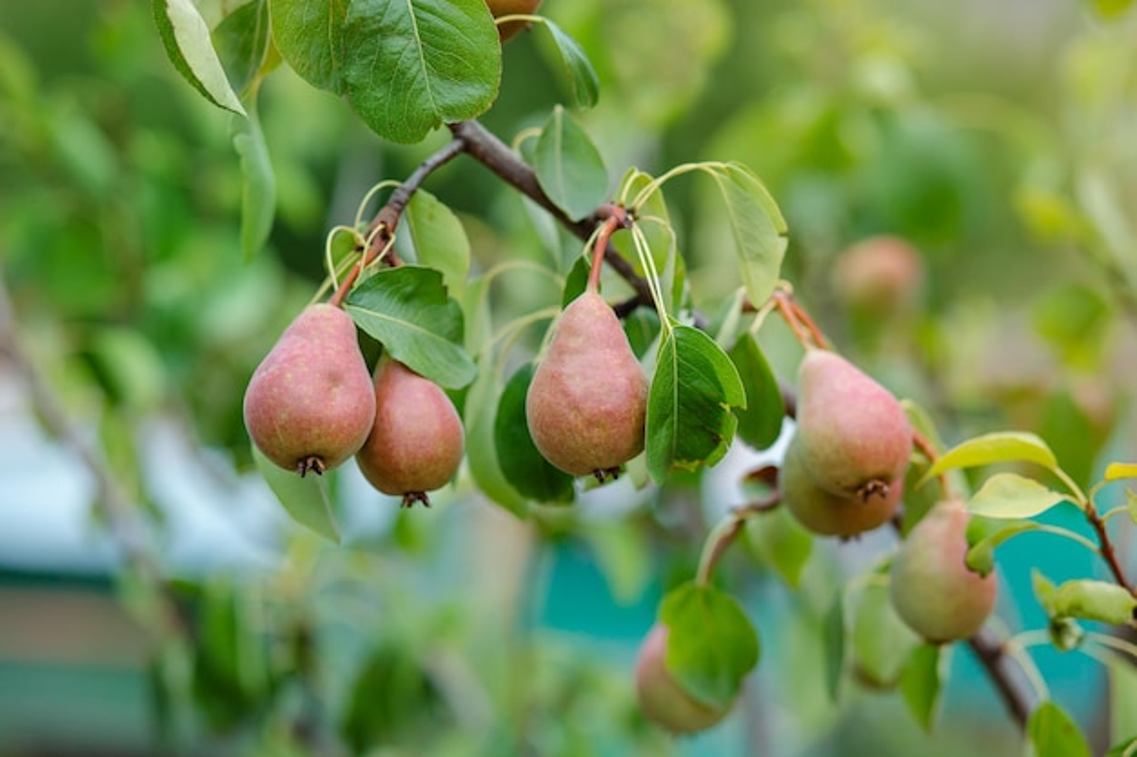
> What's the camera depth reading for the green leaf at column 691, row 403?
The camera is 872 mm from the green leaf at column 691, row 403.
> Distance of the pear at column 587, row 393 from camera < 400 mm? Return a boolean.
False
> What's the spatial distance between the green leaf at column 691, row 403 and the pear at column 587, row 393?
Approximately 45 mm.
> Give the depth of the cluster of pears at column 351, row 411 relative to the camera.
About 859 mm.
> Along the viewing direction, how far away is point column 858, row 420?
917 mm from the camera.
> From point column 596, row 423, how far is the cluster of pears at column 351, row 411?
104 mm
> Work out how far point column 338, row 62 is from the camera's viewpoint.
Point column 338, row 62 sits about 861 mm away.
